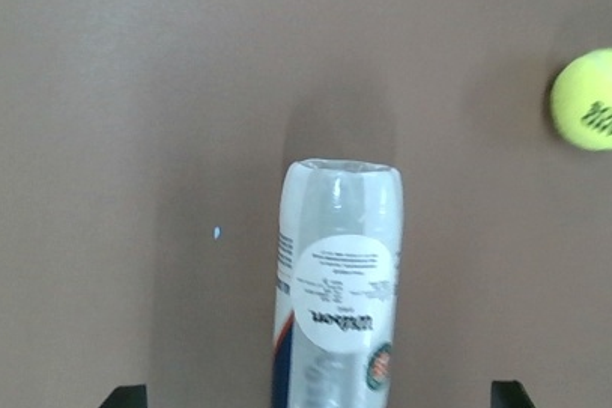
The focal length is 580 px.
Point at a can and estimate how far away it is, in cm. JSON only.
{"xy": [336, 359], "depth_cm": 33.8}
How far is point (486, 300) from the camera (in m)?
0.44
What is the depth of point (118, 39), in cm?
34.2
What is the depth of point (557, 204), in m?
0.44
